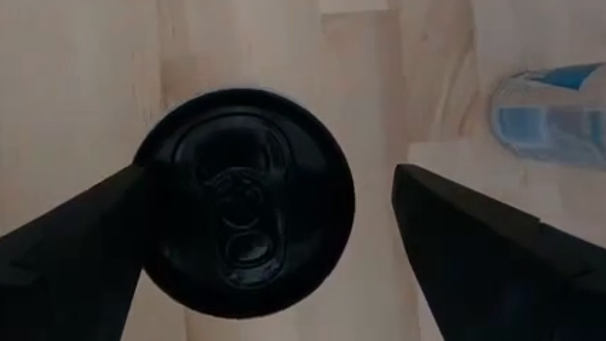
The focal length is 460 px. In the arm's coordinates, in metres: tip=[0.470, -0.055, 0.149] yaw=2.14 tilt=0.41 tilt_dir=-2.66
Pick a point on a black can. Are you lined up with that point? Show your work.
Black can: pixel (244, 221)
Where the gripper would land: (281, 188)
Gap right in the image ≈ -0.008 m
Gap up in the image ≈ -0.008 m
Image right, in the arm's axes = (cos(yaw), sin(yaw)) = (cos(2.14), sin(2.14)) = (-0.539, 0.842)
Image up, in the arm's axes = (-sin(yaw), cos(yaw)) = (-0.842, -0.539)
Move = gap right × image right + gap up × image up = -0.008 × (-0.539, 0.842) + (-0.008) × (-0.842, -0.539) = (0.011, -0.002) m
Target = tip + move = (0.470, -0.055) + (0.011, -0.002) = (0.481, -0.057) m
Length of the move = √(0.011² + (-0.002)²) = 0.011 m
Lined up (within 0.02 m)? 0.011 < 0.02, so yes
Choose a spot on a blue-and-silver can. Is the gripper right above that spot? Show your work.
Blue-and-silver can: pixel (596, 119)
Where the gripper would land: (281, 188)
Gap right in the image ≈ 0.147 m
Gap up in the image ≈ 0.020 m
Image right, in the arm's axes = (cos(yaw), sin(yaw)) = (cos(2.14), sin(2.14)) = (-0.539, 0.842)
Image up, in the arm's axes = (-sin(yaw), cos(yaw)) = (-0.842, -0.539)
Move = gap right × image right + gap up × image up = 0.147 × (-0.539, 0.842) + 0.020 × (-0.842, -0.539) = (-0.096, 0.113) m
Target = tip + move = (0.470, -0.055) + (-0.096, 0.113) = (0.374, 0.058) m
Length of the move = √((-0.096)² + 0.113²) = 0.148 m
Lined up (within 0.02 m)? 0.148 ≥ 0.02, so no
